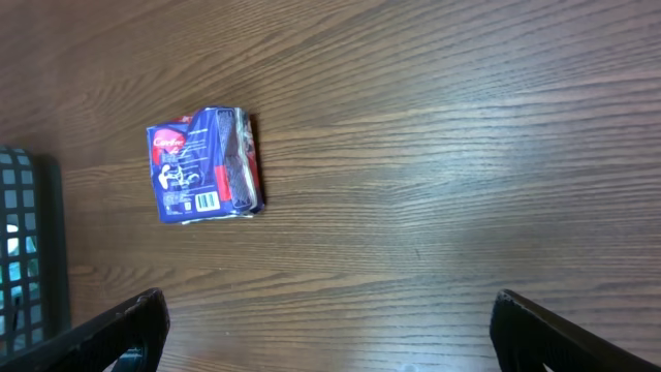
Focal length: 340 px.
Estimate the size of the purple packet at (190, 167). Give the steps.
True span ≈ 13.0 cm
Endpoints: (150, 174), (255, 157)
Span in the image = sqrt((255 - 150)^2 + (174 - 157)^2) = 106 px
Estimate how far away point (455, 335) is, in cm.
31.5
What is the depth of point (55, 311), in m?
0.547
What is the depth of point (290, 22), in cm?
38.7
